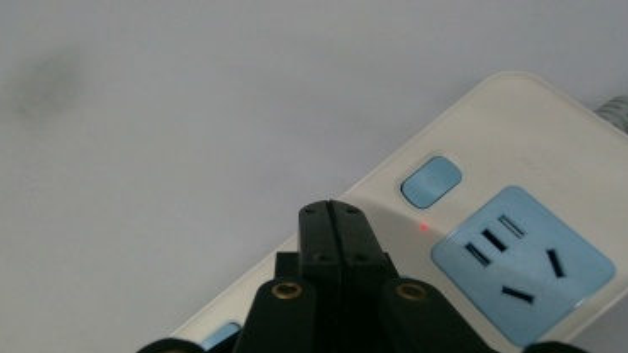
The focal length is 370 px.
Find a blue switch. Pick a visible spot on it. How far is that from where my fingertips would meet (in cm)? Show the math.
Where the fingertips would meet: at (318, 225), depth ~ 11.2 cm
Blue switch: at (431, 180), depth ~ 11.5 cm
Ahead = object depth - fingertip depth = 11.5 - 11.2 = 0.3 cm
Right of the fingertips ~ 3.6 cm
Down from the fingertips ~ -1.4 cm
Distance = sqrt(ahead**2 + right**2 + down**2) = sqrt(0.3**2 + 3.6**2 + (-1.4)**2) = 3.9 cm
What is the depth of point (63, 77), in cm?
21.9
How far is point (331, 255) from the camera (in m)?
0.077
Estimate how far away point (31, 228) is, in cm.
18.6
